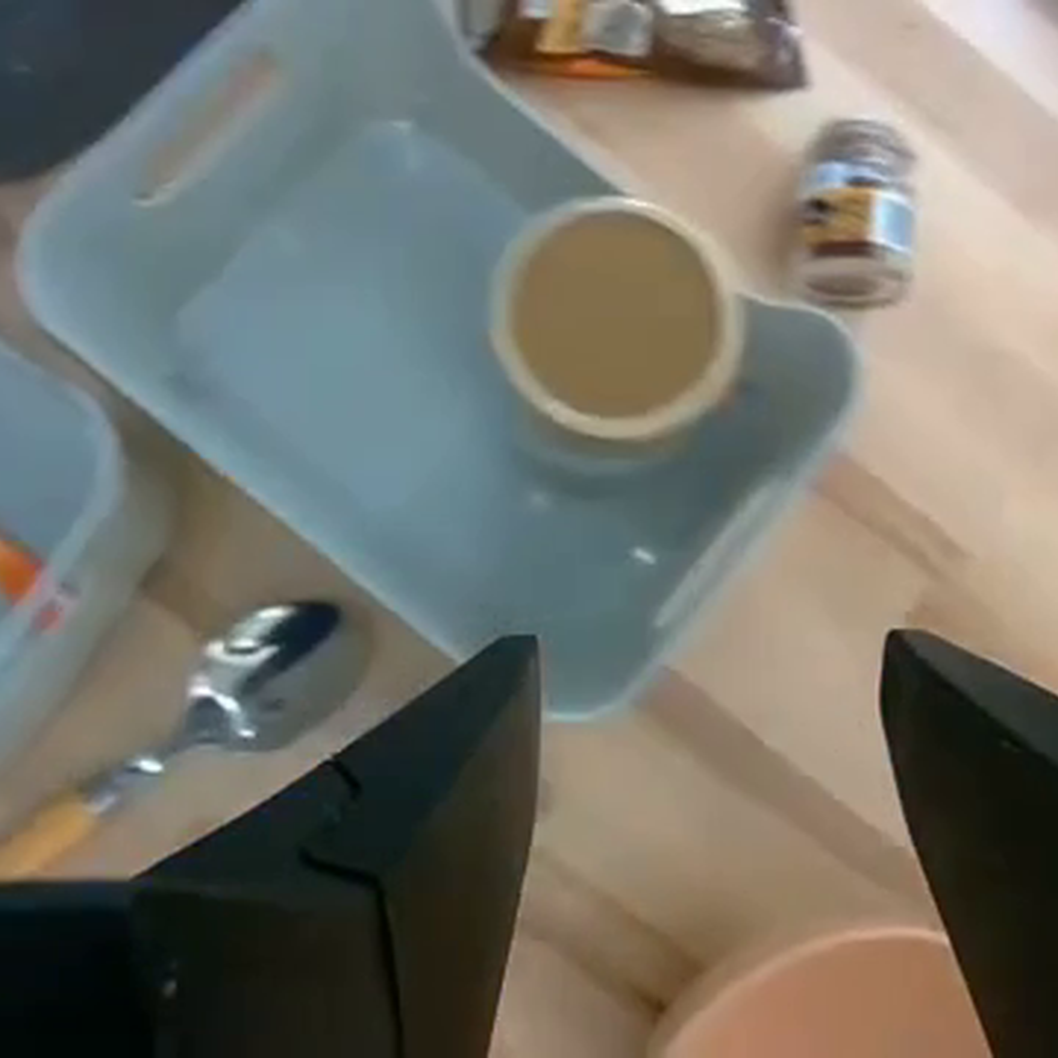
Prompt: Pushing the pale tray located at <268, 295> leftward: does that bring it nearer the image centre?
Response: no

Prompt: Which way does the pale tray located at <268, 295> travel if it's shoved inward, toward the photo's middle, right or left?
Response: right

